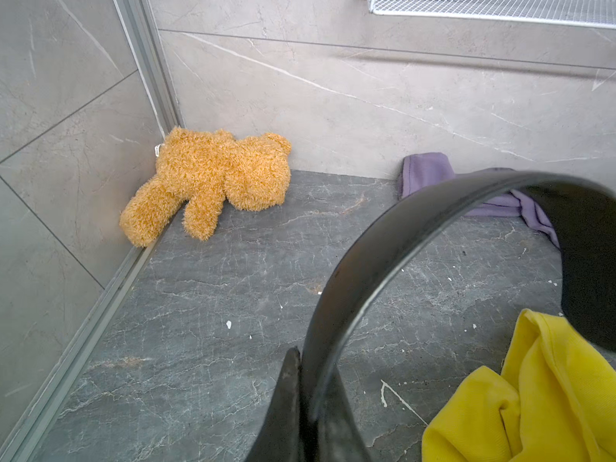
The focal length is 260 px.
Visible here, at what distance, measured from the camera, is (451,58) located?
40.7 cm

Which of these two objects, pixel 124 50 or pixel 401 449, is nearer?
pixel 401 449

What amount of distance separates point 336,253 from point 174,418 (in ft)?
0.919

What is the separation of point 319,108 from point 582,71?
428mm

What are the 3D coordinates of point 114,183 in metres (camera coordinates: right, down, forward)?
(-0.310, -0.071, 0.414)

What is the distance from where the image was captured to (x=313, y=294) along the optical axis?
0.377 metres

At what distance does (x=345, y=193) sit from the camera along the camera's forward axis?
516 mm

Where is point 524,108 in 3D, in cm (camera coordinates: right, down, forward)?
(38.6, -20.4, 44.9)

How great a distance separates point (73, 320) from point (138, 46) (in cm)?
40.5

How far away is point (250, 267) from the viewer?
0.402m

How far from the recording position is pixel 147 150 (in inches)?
18.84

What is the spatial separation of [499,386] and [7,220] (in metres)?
0.551

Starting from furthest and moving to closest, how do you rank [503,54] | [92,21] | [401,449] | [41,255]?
[503,54], [92,21], [41,255], [401,449]

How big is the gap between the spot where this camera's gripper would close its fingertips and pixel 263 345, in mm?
256

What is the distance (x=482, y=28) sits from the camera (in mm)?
376

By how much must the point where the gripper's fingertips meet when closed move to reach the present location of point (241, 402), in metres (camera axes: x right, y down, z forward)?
(-0.074, 0.130, 0.196)

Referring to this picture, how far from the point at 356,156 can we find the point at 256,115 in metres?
0.219

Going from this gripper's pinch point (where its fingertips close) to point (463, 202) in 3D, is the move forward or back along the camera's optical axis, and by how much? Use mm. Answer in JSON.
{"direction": "back", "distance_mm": 32}

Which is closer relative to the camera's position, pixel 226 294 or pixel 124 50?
pixel 226 294

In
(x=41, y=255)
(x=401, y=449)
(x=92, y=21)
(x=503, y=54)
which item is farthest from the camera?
(x=503, y=54)

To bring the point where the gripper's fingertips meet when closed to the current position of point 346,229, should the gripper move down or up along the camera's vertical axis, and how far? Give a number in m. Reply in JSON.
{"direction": "up", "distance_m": 0.050}

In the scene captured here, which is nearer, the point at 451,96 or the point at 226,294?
the point at 226,294

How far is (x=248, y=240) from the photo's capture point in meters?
0.436

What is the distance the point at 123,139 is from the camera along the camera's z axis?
0.421m

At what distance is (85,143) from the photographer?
1.167ft

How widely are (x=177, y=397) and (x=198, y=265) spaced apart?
0.165 m

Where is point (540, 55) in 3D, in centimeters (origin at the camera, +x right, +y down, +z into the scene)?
(36.7, -25.9, 39.2)
